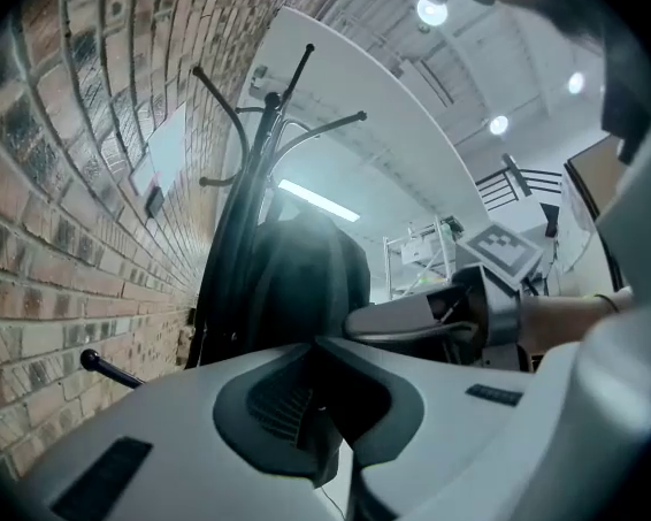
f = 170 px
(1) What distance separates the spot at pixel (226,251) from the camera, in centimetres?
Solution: It's roughly 19.6 centimetres from the lens.
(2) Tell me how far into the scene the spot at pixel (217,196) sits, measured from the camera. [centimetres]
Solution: Roughly 169.4 centimetres.
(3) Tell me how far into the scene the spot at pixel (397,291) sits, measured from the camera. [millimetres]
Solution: Roughly 1619 millimetres from the viewpoint.
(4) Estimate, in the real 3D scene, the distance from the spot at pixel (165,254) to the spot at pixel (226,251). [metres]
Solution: About 0.788 metres.
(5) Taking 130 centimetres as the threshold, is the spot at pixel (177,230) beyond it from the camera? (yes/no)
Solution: No.
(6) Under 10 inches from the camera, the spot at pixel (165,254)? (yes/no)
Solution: No.
